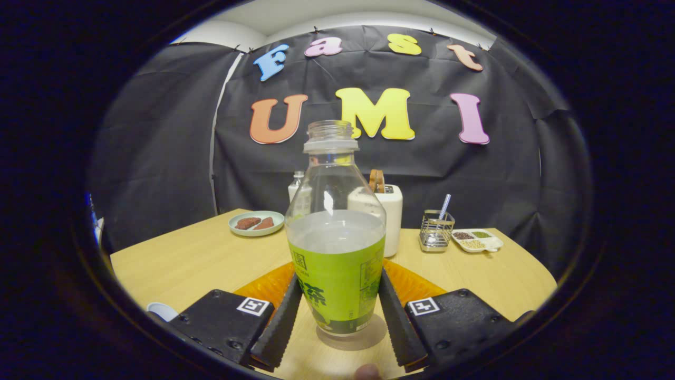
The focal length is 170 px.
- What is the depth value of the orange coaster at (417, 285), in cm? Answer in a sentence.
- The estimated depth of the orange coaster at (417, 285) from the camera is 9.5 cm.
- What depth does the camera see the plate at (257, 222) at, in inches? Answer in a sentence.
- The range from the camera to the plate at (257, 222) is 21.9 in.
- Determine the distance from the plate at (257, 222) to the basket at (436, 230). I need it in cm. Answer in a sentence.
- The straight-line distance between the plate at (257, 222) and the basket at (436, 230) is 57.7 cm.
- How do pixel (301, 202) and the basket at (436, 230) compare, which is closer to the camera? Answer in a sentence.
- Of pixel (301, 202) and the basket at (436, 230), the shallower in depth is pixel (301, 202).
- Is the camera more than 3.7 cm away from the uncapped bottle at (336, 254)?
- Yes
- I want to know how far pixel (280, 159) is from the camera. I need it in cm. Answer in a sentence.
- The estimated depth of pixel (280, 159) from the camera is 69.6 cm.
